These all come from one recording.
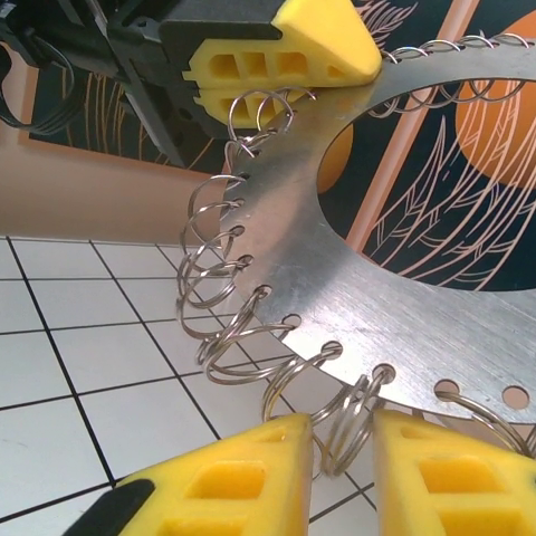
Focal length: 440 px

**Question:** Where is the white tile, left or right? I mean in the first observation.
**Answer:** Left.

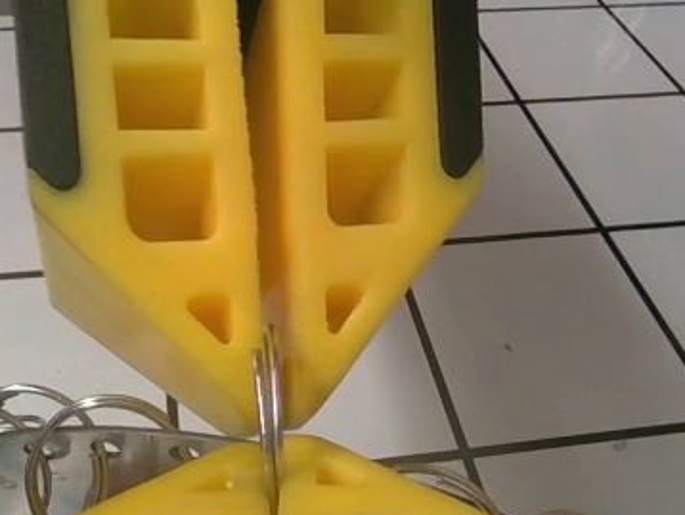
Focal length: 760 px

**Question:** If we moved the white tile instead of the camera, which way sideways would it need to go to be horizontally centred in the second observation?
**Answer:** Left.

